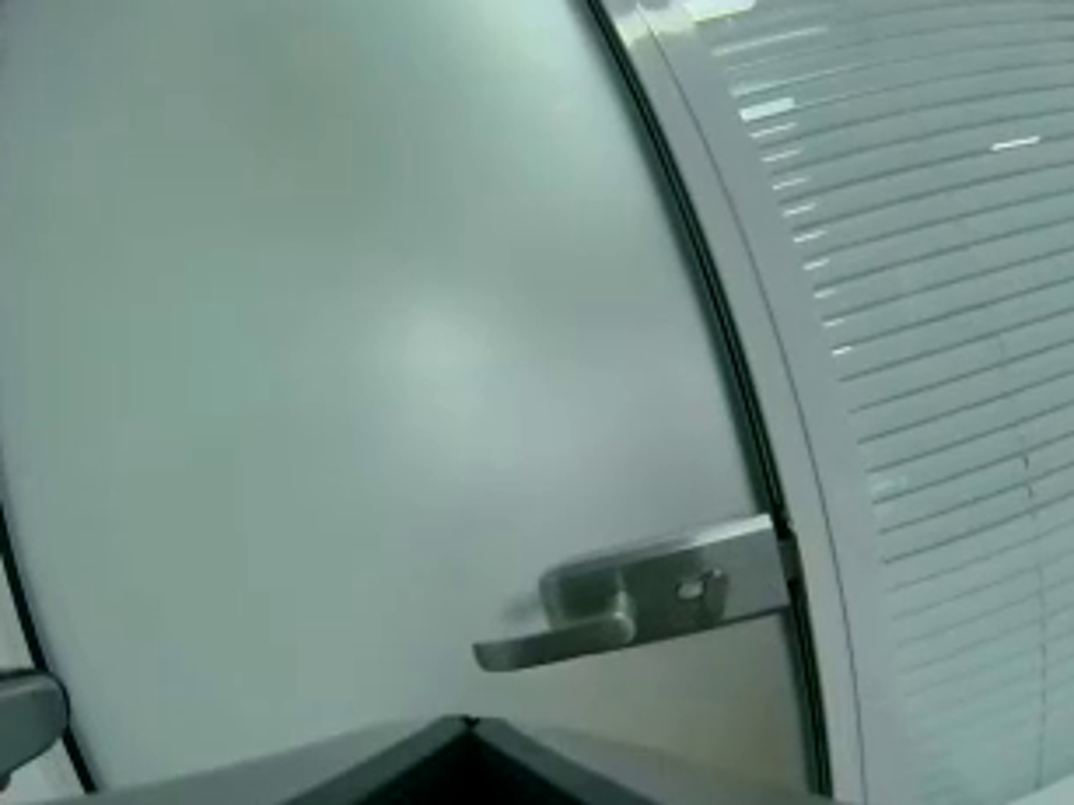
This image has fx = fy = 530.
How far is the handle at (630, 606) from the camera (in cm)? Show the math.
Physical span ≈ 6.5 cm
Opposite edges: (617, 552), (639, 644)
Span in pixels = √((639 − 617)² + (644 − 552)²) = 95 px
Depth = focal length × physical span / span in pixels = 530 × 6.5 / 95 = 36.3 cm
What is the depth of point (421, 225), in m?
0.397
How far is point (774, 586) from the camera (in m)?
0.320
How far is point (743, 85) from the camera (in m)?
0.307
